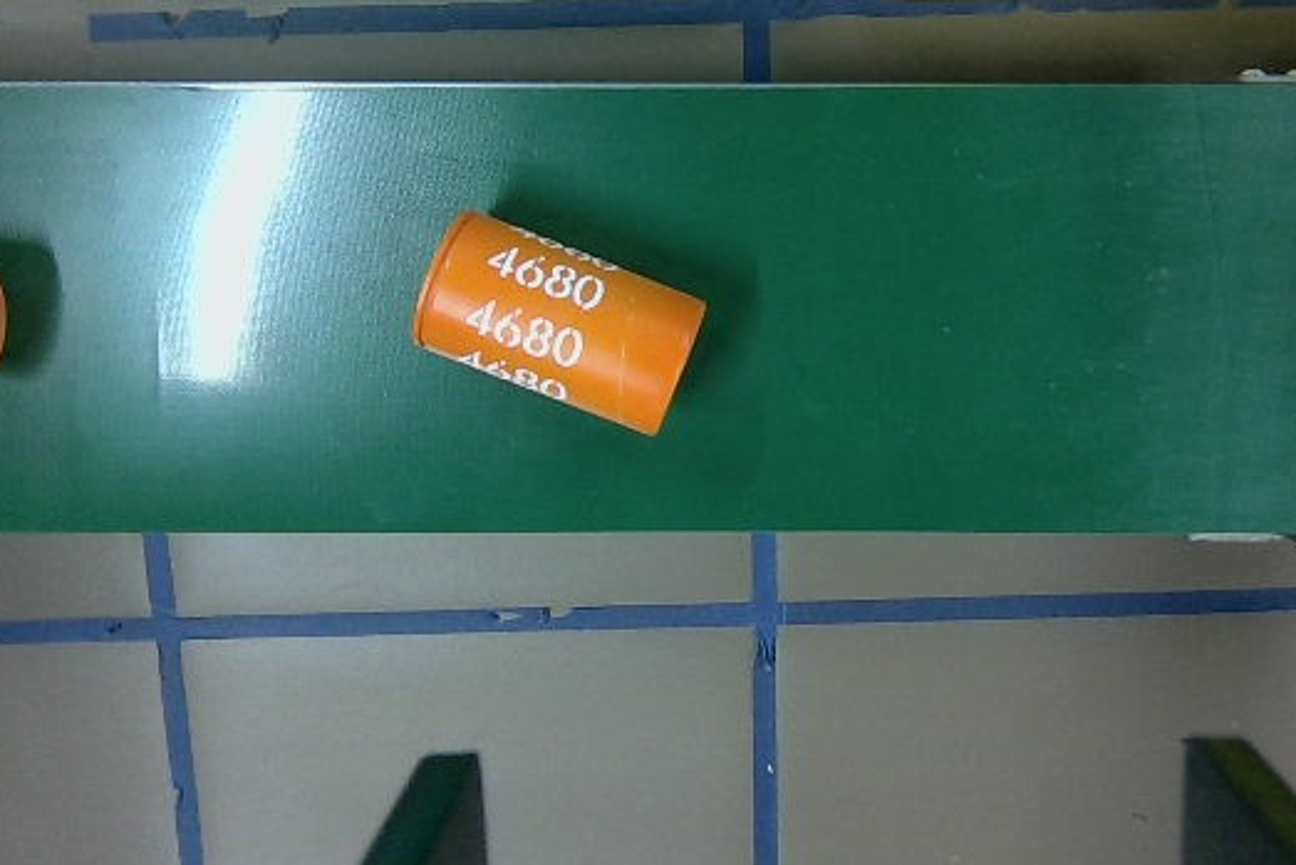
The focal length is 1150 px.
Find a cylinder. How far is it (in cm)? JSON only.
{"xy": [519, 306], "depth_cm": 34.8}
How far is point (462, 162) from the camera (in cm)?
37.1
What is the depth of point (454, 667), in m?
0.475
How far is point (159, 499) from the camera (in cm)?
38.7
